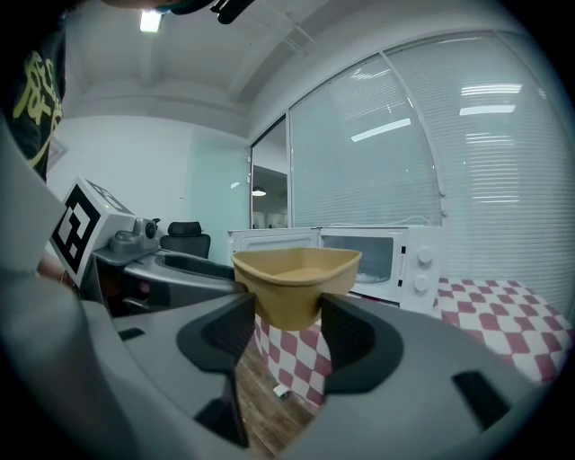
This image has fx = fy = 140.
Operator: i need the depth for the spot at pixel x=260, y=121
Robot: 1.561 meters.
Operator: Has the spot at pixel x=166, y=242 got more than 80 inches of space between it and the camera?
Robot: No.
